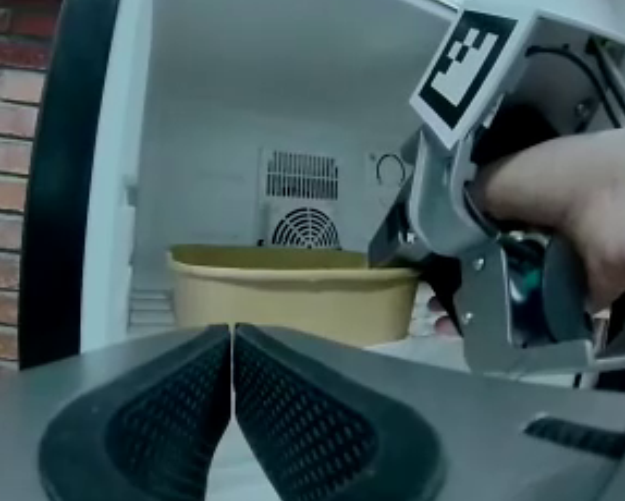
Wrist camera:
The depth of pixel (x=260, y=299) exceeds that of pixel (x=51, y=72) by 9.7 centimeters.
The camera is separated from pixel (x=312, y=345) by 10.7 centimeters.
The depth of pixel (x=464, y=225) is 13.7 centimeters.
